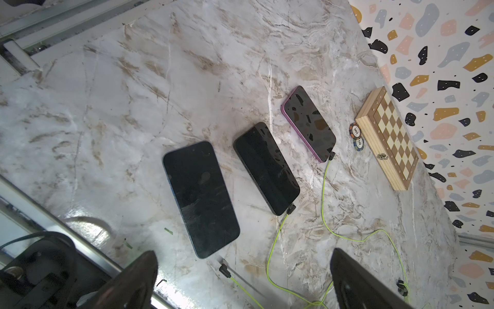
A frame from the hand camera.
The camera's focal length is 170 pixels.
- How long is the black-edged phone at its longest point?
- Roughly 0.147 metres.
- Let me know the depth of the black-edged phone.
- It's about 0.292 metres away.
